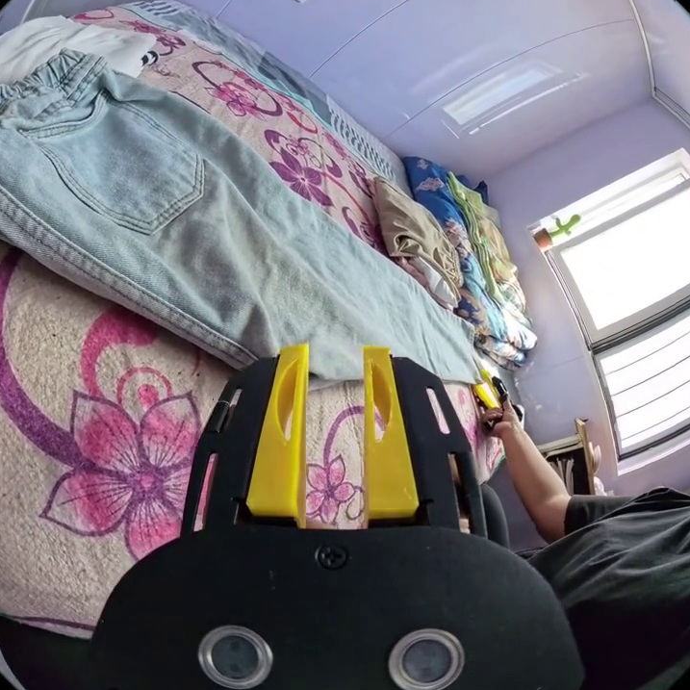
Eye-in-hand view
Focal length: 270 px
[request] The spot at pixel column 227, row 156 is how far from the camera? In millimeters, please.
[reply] About 304mm.
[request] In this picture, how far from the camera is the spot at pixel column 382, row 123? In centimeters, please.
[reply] It's roughly 136.9cm from the lens.
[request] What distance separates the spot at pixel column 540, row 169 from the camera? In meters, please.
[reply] It's roughly 1.496m from the lens.
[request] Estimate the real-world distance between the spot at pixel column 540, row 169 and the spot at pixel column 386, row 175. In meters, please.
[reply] About 1.414m apart.
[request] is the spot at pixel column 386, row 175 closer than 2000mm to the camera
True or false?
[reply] True.
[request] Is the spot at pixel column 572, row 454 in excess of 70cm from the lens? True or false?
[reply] True.
